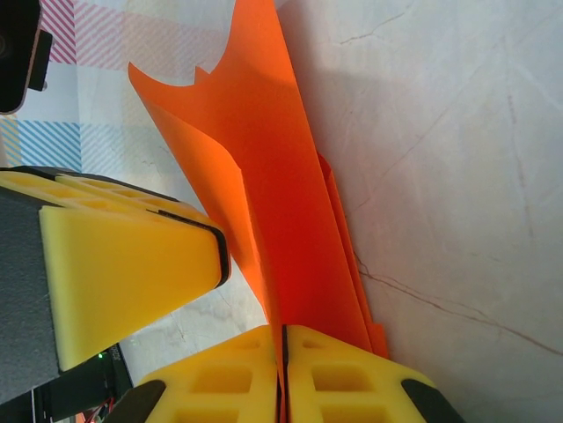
Which has the larger distance to the camera, the surface at (274,216) or the surface at (66,239)?
The surface at (274,216)

What's the distance from my viewpoint to the surface at (188,213)? [cm] Roughly is fine. Write numbers in words.
Eleven centimetres

checking depth order, the paper plane at (281,203) or the surface at (242,307) nearer the camera?
The paper plane at (281,203)

